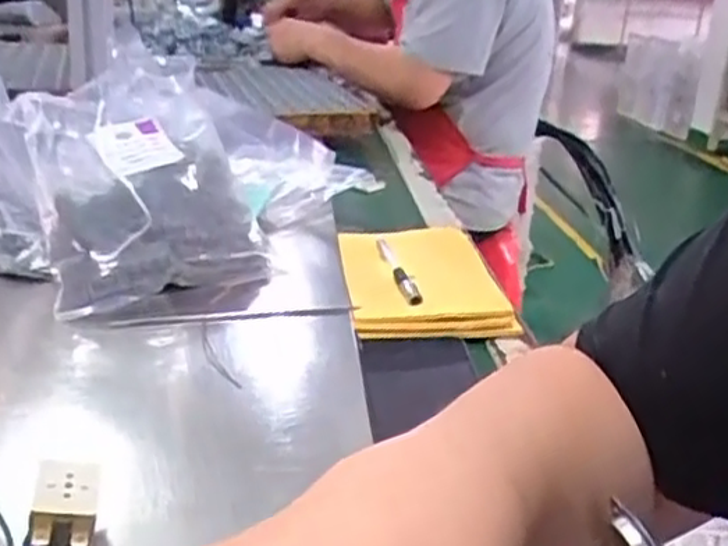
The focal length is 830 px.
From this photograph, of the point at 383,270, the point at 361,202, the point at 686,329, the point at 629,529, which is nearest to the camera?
the point at 629,529

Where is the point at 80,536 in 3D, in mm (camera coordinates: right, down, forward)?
(-114, 106, 337)

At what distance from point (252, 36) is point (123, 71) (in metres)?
1.124

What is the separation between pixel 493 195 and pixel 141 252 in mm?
1149

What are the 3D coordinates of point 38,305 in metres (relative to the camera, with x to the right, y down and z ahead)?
(-0.247, 0.025, 0.637)

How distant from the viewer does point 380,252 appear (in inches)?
31.16

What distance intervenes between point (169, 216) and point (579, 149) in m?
1.836

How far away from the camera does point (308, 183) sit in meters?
0.877

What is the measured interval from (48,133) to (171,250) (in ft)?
0.543

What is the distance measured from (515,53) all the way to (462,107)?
14.8 centimetres

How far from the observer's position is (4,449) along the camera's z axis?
0.662 metres

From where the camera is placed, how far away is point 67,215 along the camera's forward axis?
0.616 metres

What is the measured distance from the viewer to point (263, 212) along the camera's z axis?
2.604 ft

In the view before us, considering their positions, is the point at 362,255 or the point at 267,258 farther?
the point at 362,255

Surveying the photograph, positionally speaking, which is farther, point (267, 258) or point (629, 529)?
point (267, 258)

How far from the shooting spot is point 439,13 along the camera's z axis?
1.439m

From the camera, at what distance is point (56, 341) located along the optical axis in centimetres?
62.0

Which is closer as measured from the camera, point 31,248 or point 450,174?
point 31,248

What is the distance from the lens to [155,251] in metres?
0.621

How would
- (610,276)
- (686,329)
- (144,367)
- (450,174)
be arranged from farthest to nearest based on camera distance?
(610,276)
(450,174)
(144,367)
(686,329)

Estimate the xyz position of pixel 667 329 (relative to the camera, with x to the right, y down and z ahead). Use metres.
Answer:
(0.123, 0.023, 0.331)

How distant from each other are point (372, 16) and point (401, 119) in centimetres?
60.0

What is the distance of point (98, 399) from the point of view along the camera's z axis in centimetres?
66.7
